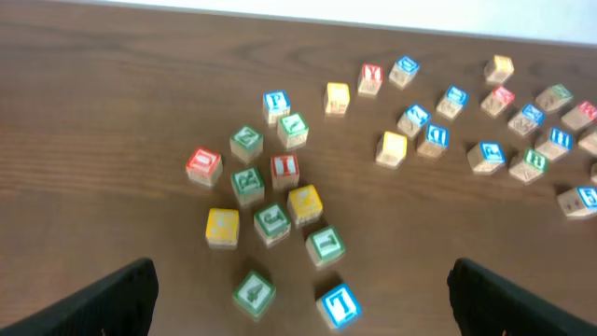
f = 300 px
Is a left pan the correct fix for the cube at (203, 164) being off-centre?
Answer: Yes.
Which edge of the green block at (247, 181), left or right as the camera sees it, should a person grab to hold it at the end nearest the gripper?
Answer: Right.
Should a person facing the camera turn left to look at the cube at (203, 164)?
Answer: No.
